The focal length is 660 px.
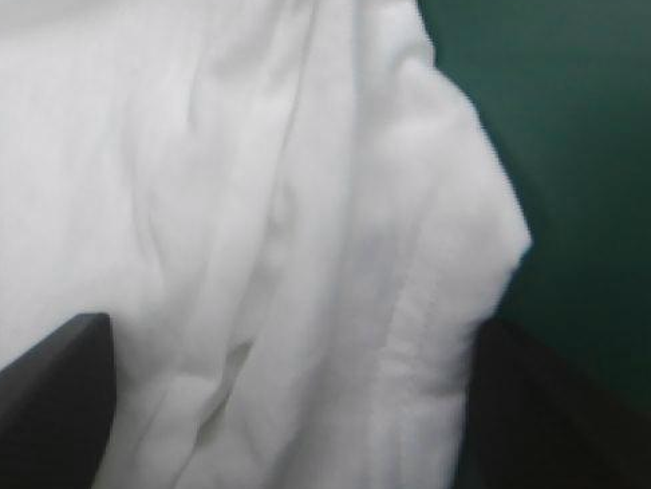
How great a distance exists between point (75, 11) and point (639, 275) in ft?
0.433

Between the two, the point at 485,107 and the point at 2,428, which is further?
the point at 485,107

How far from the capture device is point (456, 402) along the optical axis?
0.126 m

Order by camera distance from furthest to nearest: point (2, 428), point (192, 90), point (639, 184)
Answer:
point (192, 90)
point (639, 184)
point (2, 428)

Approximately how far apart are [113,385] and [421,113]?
7.5 centimetres

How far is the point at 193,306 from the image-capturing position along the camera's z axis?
0.426 feet

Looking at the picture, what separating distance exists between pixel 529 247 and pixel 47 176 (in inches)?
4.21

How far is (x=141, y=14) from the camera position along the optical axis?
14.5 cm

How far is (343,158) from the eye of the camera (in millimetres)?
120

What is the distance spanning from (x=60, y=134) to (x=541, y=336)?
0.371 feet

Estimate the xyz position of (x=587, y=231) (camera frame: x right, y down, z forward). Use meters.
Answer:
(0.043, -0.002, 0.114)

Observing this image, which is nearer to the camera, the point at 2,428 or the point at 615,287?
the point at 2,428

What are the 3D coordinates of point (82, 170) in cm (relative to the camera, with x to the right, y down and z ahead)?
(-5.5, -1.7, 14.7)

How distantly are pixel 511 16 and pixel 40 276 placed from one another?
11.0cm

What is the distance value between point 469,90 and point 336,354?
0.176ft

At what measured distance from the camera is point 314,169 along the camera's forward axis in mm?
121

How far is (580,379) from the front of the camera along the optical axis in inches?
3.92

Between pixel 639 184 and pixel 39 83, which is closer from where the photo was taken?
pixel 639 184

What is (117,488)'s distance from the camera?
0.130 metres

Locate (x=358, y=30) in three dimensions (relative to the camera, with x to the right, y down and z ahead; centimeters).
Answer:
(0.6, -4.0, 12.1)

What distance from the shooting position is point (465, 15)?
11.7 centimetres

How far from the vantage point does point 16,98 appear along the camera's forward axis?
160 millimetres

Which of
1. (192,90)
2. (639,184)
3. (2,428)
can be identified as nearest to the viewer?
(2,428)
